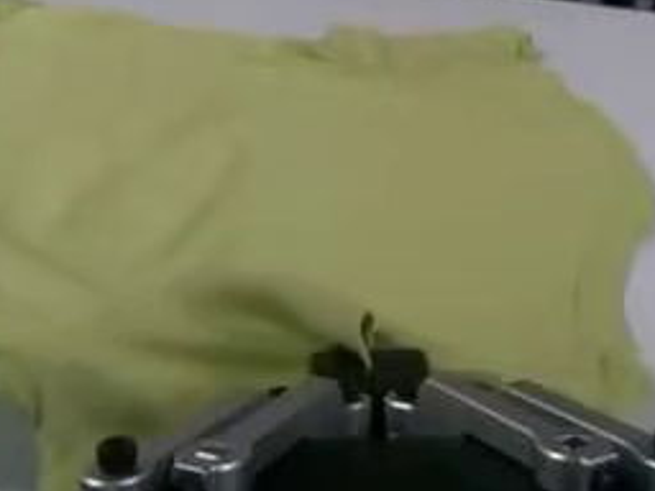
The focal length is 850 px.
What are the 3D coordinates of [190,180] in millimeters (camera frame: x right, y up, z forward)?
(-78, 38, 484)

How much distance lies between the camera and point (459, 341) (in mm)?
382

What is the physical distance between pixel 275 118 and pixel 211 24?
16.3cm

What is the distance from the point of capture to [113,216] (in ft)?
1.502

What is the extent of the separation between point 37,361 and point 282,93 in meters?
0.297

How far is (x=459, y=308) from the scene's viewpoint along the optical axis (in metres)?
0.400

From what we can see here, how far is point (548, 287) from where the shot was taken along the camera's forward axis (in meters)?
0.413

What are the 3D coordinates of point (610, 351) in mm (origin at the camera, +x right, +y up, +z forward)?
(125, -46, 377)

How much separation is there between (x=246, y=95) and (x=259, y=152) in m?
0.073

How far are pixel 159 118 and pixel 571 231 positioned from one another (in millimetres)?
266

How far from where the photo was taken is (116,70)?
1.960 feet

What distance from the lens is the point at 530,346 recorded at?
37.9 centimetres

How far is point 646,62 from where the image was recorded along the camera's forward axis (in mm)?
611

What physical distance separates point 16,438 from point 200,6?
0.443m

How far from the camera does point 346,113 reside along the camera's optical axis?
0.547 metres

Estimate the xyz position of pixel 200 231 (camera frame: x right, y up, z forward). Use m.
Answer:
(-0.066, 0.008, 0.448)

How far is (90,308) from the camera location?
394 mm
